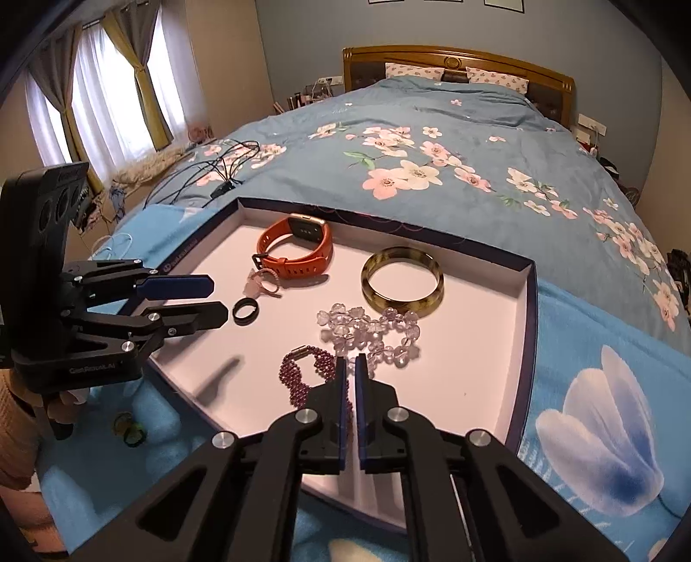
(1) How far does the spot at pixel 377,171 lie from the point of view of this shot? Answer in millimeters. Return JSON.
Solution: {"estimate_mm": 430}
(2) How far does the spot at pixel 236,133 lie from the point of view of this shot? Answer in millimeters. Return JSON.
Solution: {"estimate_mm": 953}
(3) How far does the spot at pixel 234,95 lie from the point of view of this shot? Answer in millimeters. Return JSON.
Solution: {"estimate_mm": 1785}
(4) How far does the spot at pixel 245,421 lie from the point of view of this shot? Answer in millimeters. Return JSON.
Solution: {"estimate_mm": 142}
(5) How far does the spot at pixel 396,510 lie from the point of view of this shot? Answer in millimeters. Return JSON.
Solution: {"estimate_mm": 102}
